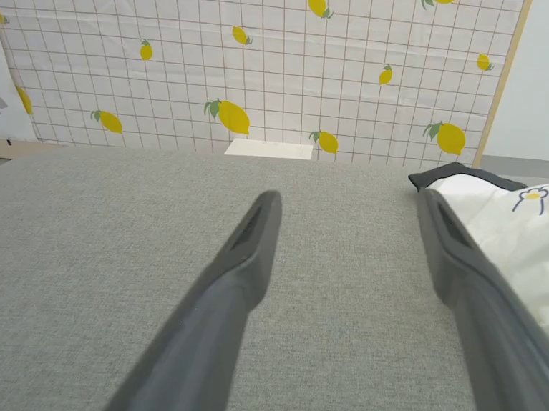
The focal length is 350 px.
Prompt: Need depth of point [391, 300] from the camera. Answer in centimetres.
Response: 25.1 centimeters

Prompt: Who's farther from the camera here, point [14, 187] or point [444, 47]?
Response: point [444, 47]

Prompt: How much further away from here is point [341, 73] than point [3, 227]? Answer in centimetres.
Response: 49.1 centimeters

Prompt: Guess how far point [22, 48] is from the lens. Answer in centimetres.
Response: 94.2 centimeters

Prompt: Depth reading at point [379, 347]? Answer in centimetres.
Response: 22.4 centimeters

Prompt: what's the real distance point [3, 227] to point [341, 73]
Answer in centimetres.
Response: 72.1 centimeters

